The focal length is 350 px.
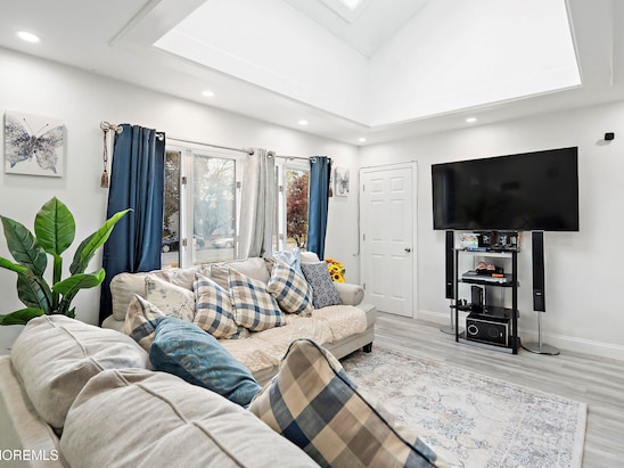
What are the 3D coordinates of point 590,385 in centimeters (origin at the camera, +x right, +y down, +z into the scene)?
(226, 123, 289)

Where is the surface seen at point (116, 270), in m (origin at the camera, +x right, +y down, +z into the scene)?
(-1.53, 0.29, 2.76)

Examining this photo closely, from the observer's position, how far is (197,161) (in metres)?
3.47

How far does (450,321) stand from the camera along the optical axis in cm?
448

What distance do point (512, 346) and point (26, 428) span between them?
12.8 feet

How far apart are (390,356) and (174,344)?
2.80 meters

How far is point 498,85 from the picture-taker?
3.55 metres

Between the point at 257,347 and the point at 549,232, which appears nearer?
the point at 257,347

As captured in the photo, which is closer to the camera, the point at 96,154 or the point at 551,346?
the point at 96,154

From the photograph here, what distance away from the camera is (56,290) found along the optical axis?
209 centimetres

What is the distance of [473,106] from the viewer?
12.0 feet

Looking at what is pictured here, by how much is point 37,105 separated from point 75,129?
0.85 ft

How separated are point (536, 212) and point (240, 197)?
3124 mm

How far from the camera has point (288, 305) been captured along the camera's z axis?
312 centimetres

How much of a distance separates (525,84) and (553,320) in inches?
96.5

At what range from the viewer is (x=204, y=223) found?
354 cm

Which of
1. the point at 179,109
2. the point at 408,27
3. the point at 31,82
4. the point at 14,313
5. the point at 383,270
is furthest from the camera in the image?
the point at 383,270

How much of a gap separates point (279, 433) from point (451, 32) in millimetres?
4349

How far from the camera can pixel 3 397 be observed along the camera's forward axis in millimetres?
1010

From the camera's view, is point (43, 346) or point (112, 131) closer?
point (43, 346)

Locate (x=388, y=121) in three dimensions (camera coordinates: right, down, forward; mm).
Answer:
(932, -1370, 4296)

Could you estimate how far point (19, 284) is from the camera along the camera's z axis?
2101mm

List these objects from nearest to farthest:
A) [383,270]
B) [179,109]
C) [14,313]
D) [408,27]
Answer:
[14,313], [179,109], [408,27], [383,270]
